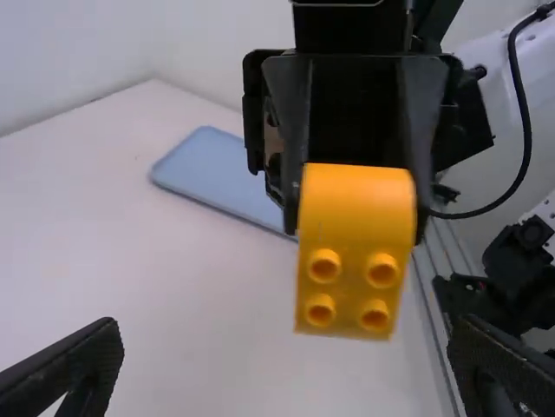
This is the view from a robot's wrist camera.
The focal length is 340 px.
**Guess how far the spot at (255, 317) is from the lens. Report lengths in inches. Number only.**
15.7

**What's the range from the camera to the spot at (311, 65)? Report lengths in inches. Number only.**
5.6

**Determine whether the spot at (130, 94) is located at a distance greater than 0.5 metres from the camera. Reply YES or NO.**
YES

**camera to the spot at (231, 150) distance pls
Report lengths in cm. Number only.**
70.6

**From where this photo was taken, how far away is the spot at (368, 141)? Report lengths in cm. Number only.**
16.4

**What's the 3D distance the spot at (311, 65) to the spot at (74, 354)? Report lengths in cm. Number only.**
12.8

